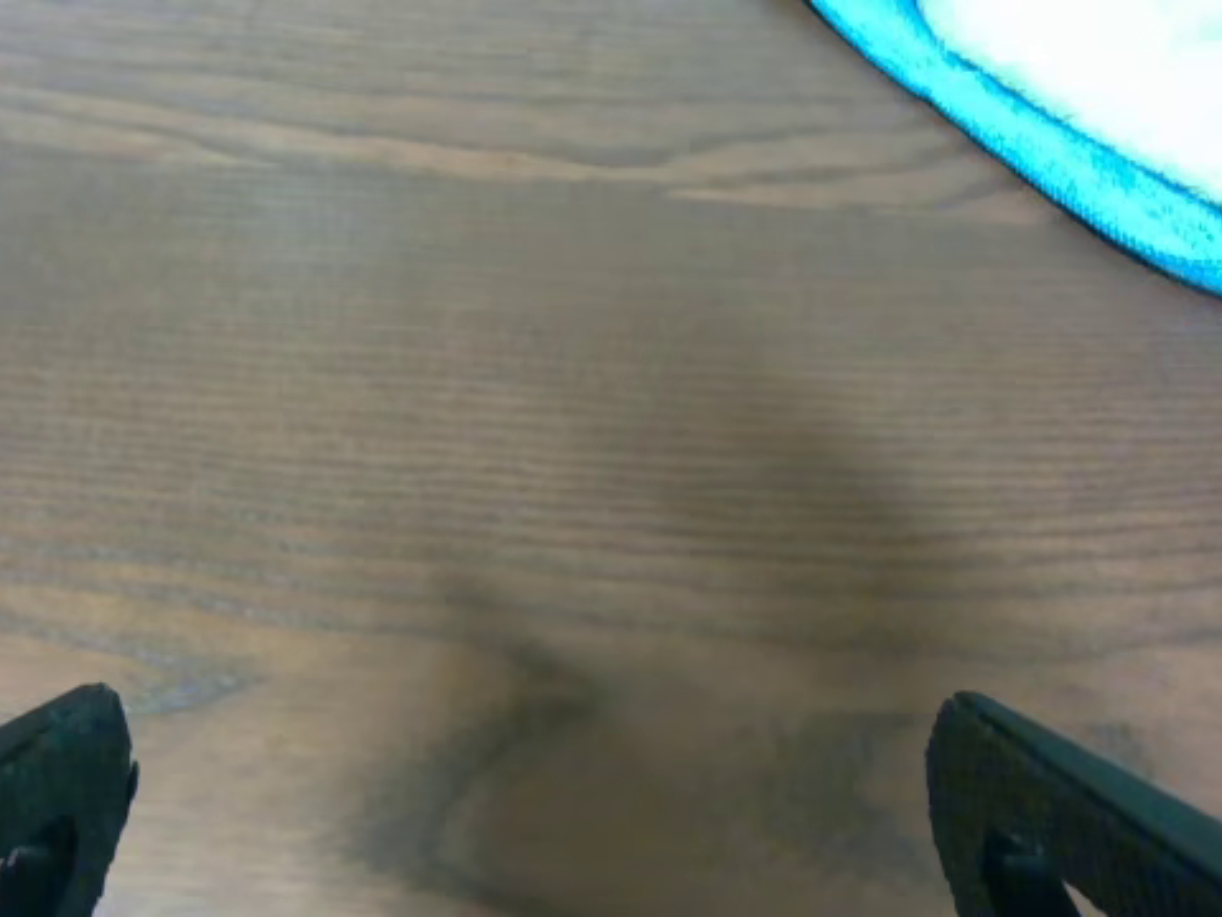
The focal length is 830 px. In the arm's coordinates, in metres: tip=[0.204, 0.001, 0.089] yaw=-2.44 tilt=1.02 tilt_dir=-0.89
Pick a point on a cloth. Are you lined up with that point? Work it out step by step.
Cloth: at (1220, 253)
Where the gripper would land, going straight down: (501, 871)
Error right in the picture ~ 0.245 m
Error up in the picture ~ 0.194 m
Picture right, in the arm's axes = (cos(yaw), sin(yaw)) = (cos(-2.44), sin(-2.44)) = (-0.764, -0.645)
Picture up, in the arm's axes = (-sin(yaw), cos(yaw)) = (0.645, -0.764)
Move = error right * picture right + error up * picture up = 0.245 * (-0.764, -0.645) + 0.194 * (0.645, -0.764) = (-0.062, -0.306) m
Target = tip + move = (0.204, 0.001) + (-0.062, -0.306) = (0.142, -0.305) m
Length of the move = sqrt((-0.062)**2 + (-0.306)**2) = 0.312 m
Lined up (within 0.02 m)? 0.312 >= 0.02, so no
